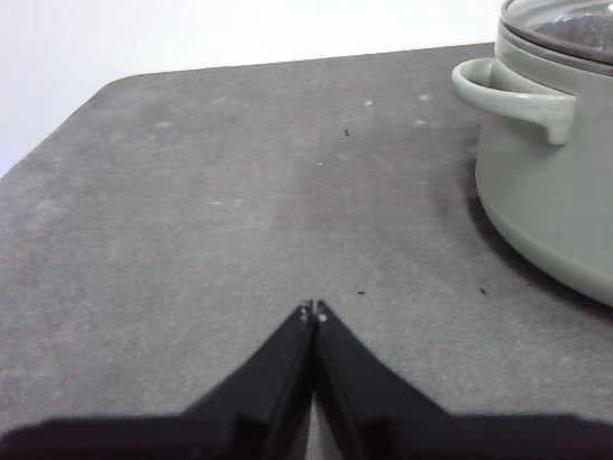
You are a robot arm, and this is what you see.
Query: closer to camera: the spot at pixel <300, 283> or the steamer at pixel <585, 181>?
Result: the steamer at pixel <585, 181>
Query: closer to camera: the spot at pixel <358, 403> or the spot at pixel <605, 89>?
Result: the spot at pixel <358, 403>
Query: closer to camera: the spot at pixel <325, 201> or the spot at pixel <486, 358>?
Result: the spot at pixel <486, 358>
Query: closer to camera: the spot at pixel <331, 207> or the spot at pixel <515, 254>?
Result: the spot at pixel <515, 254>
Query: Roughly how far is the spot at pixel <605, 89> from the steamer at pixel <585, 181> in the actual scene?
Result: approx. 44 mm
